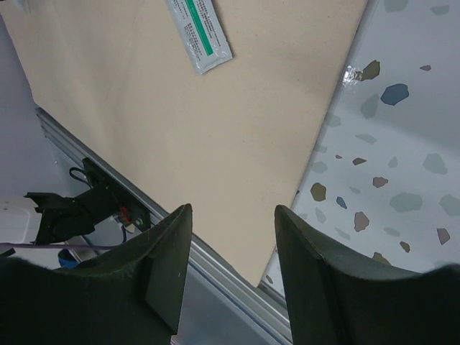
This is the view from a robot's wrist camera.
**Question:** In this image, how far are the gripper's fingertips from the tan wrap sheet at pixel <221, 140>? Answer in a sentence.
**Answer:** Measured from the fingertips, the tan wrap sheet is 5.8 inches away.

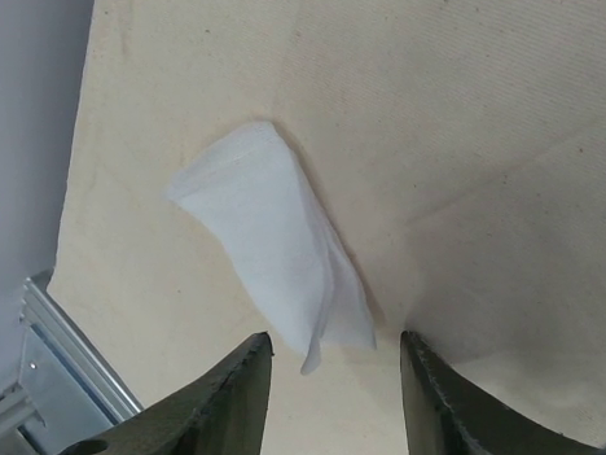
**Question:** In this image, how far are the gripper's fingertips from the tan wrap sheet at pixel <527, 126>? Answer in a sentence.
**Answer:** Measured from the fingertips, the tan wrap sheet is 3.2 inches away.

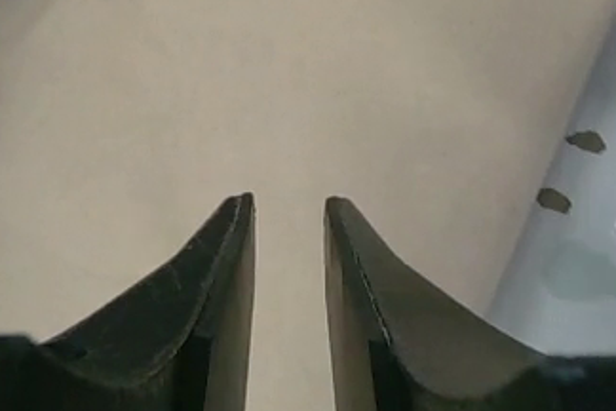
**Question:** In this image, how far are the gripper's fingertips from the tan cloth at pixel <362, 12>? Answer in a sentence.
**Answer:** Measured from the fingertips, the tan cloth at pixel <362, 12> is 3.7 inches away.

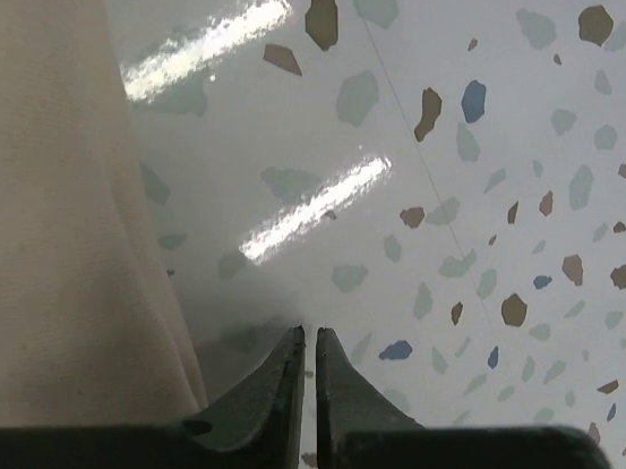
**Question:** In this image, how far are the gripper's fingertips from the tan cloth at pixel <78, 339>? Answer in a sentence.
**Answer:** Measured from the fingertips, the tan cloth is 2.8 inches away.

